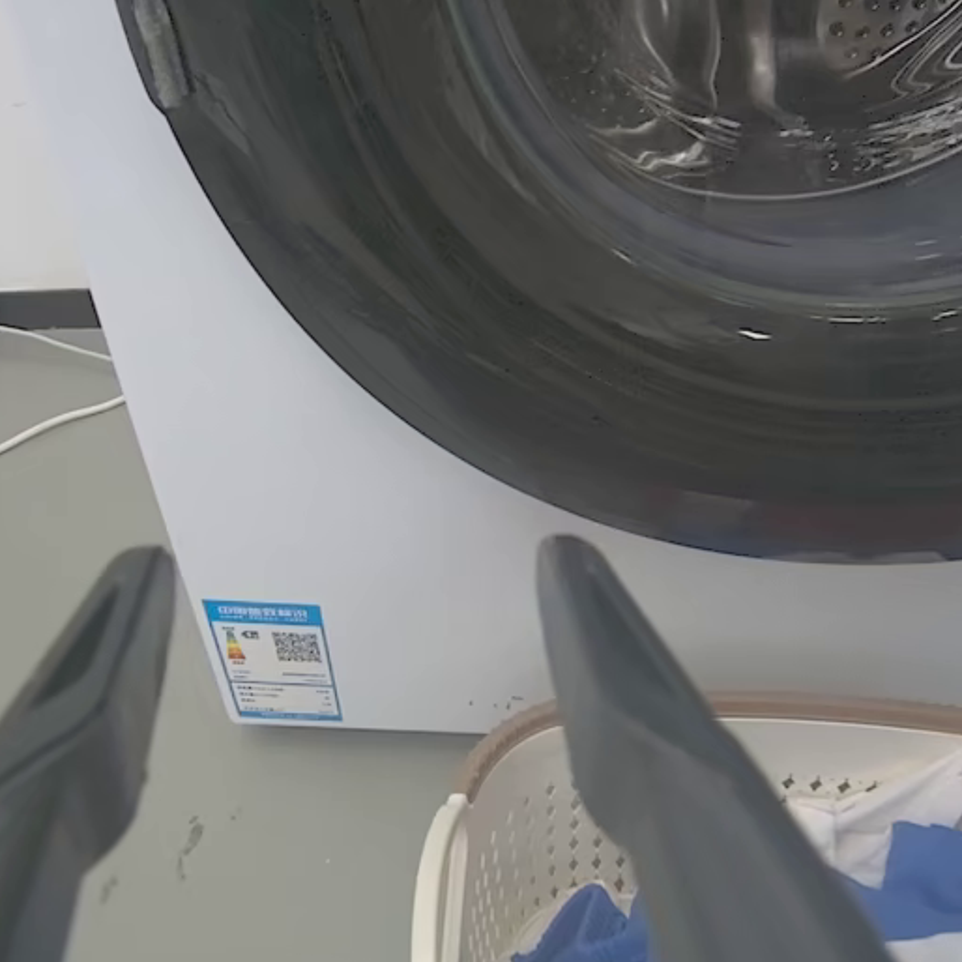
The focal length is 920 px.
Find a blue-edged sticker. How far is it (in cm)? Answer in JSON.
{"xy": [268, 631], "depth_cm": 52.2}
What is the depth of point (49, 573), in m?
0.770
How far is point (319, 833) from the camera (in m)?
0.559
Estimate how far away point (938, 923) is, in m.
0.373
